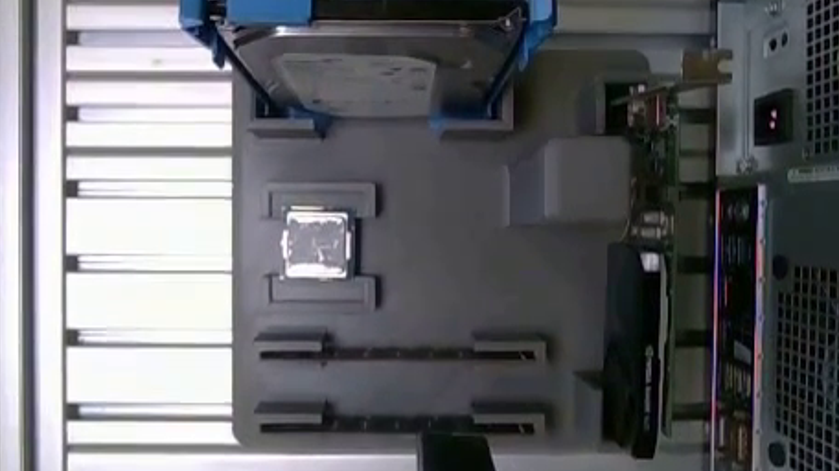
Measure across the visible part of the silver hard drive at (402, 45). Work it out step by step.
Actual size ≈ 11.3 cm
Edges: (199, 38), (532, 51)
Size in the image = √((532 − 199)² + (51 − 38)²) = 333 px
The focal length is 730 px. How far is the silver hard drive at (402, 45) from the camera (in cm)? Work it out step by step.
Distance from the camera = focal length × actual size ÷ size in the image = 730 × 11.3 ÷ 333 = 24.8 cm
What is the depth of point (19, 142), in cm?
37.8
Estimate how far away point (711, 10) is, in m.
0.383
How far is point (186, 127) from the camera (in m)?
0.381
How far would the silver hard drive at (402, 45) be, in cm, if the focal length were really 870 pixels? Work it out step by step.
Distance from the camera = focal length × actual size ÷ size in the image = 870 × 11.3 ÷ 333 = 29.5 cm
